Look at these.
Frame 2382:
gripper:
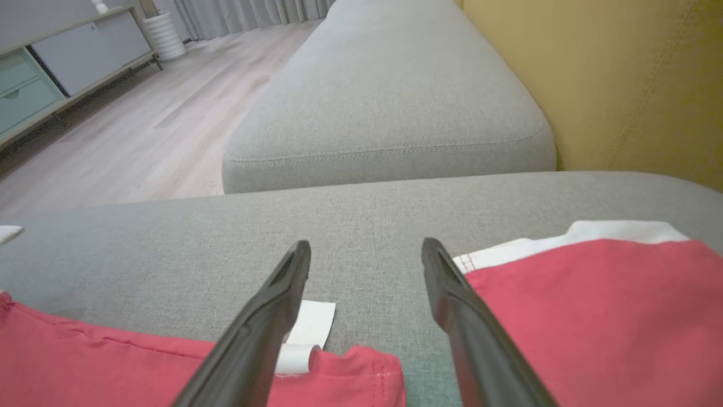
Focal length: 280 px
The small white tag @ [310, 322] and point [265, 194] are 20.1 centimeters apart.
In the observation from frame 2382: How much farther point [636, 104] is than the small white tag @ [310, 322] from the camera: 12.5 centimeters.
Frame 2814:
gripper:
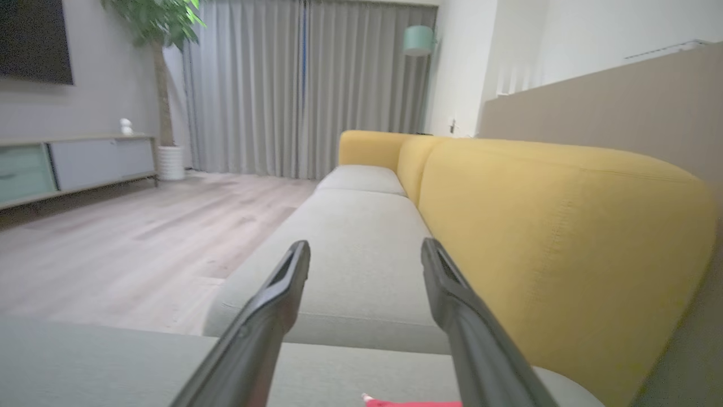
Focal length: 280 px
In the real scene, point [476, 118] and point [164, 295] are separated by 178.5 centimeters, point to point.
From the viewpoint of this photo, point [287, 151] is 357.6 centimeters away.
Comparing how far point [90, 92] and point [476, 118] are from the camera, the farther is point [90, 92].
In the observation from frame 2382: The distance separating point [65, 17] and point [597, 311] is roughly 329.0 centimeters.
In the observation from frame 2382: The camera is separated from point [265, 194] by 33.7 centimeters.
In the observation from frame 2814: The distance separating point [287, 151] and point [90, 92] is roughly 190.3 centimeters.
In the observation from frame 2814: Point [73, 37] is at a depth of 200.3 centimeters.
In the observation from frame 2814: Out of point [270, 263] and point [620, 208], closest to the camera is point [620, 208].
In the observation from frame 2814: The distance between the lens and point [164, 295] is 108.3 centimeters.
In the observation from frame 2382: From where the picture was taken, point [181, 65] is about 238.7 centimeters away.
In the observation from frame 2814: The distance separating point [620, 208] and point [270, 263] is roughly 66.9 centimeters.
